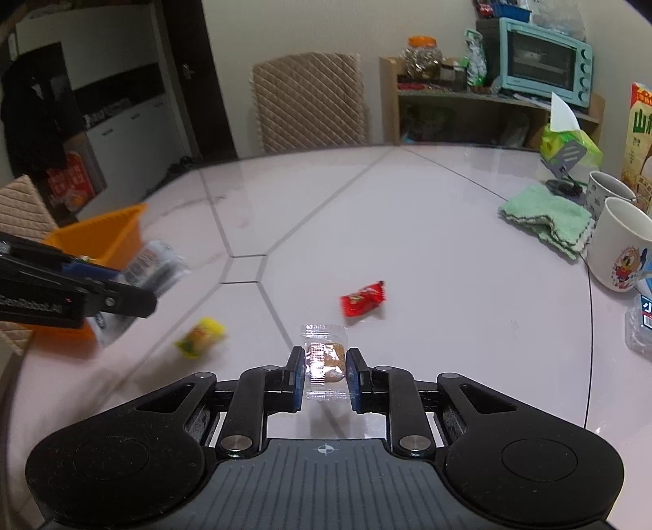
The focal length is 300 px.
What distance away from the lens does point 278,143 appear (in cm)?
113.4

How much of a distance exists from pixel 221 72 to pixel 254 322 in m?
1.38

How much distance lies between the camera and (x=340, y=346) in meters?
0.14

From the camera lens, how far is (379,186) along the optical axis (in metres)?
0.44

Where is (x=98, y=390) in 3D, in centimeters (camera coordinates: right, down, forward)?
(-23.5, 11.2, 23.4)

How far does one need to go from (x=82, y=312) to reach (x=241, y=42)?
1435 millimetres

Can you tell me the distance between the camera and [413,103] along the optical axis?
3.785 ft

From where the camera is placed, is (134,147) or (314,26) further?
(134,147)

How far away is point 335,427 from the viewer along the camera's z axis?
200 mm

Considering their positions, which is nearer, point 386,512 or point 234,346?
point 386,512

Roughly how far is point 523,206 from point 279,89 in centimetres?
102.0

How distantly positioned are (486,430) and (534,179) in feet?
1.82

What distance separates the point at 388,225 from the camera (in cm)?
36.7

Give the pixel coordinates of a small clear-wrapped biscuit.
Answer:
[326, 360]

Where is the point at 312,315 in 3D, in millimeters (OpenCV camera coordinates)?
(-13, 31, 279)

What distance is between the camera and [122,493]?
0.04 metres

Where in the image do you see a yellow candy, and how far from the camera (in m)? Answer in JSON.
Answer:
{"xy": [200, 337], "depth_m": 0.256}

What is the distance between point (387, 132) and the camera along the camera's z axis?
111.2 centimetres

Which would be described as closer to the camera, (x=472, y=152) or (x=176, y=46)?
(x=472, y=152)
